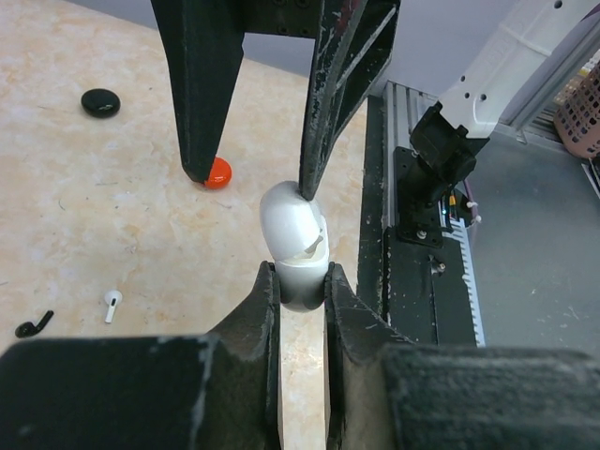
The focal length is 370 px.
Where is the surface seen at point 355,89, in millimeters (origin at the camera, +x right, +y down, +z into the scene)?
(21, -55, 148)

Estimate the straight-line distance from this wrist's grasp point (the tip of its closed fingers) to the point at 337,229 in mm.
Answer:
355

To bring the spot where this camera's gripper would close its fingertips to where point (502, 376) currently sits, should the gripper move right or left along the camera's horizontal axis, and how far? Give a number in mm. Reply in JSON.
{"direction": "right", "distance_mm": 17}

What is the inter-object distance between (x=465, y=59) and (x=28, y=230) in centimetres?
75.8

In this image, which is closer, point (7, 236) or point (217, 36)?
point (217, 36)

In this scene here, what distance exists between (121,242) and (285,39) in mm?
514

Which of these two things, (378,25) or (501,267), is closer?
(378,25)

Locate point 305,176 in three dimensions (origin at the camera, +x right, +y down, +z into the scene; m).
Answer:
(0.000, -0.017, 0.125)

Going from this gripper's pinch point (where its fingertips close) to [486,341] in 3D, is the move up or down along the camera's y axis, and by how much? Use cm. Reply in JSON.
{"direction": "down", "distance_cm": 12.5}

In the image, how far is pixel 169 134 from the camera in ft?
1.723

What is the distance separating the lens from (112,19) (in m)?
0.654

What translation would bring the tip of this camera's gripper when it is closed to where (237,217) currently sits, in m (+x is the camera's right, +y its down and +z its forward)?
(-0.087, -0.029, 0.321)

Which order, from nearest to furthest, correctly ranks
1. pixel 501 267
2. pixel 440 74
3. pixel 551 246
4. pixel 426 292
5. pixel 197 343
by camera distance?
pixel 197 343 → pixel 426 292 → pixel 501 267 → pixel 551 246 → pixel 440 74

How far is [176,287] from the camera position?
15.60 inches

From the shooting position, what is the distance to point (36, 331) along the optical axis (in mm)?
332

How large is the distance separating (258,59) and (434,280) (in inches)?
21.46

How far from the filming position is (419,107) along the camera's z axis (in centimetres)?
73.7

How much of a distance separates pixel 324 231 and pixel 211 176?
36.8cm

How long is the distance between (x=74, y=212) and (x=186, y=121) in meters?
0.367

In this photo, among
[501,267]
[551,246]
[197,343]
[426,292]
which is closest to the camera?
[197,343]

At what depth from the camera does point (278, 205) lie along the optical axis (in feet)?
0.436

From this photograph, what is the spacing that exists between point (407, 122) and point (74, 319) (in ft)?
2.017

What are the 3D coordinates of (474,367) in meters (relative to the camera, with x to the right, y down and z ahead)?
(0.015, 0.013, 0.033)

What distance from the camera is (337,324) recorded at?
0.088 metres

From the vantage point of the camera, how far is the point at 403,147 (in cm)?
63.1

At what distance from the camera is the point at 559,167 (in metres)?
0.733
